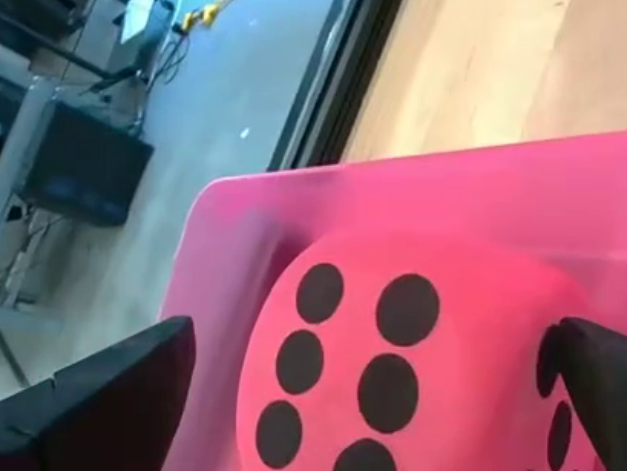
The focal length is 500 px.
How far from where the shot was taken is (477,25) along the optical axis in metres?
0.241

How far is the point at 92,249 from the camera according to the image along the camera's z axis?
2.693m

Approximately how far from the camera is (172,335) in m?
0.095

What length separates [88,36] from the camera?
9.201ft

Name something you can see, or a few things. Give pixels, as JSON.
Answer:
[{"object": "red die", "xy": [403, 378]}]

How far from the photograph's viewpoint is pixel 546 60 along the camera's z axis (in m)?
0.209

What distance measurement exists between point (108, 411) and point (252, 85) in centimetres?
204.6

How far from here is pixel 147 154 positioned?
2498 millimetres

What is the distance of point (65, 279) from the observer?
2.849 m

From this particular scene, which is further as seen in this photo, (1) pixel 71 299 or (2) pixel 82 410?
(1) pixel 71 299

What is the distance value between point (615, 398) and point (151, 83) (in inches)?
117.59

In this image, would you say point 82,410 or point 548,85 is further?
point 548,85

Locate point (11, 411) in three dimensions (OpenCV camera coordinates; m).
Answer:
(-0.040, 0.023, 0.065)

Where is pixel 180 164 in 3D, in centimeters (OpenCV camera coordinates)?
(-59.9, -31.6, 225.9)

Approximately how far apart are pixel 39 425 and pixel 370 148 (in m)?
0.227

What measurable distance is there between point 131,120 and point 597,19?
2631 mm

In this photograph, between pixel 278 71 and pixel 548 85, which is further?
pixel 278 71

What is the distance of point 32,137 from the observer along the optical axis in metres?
2.295
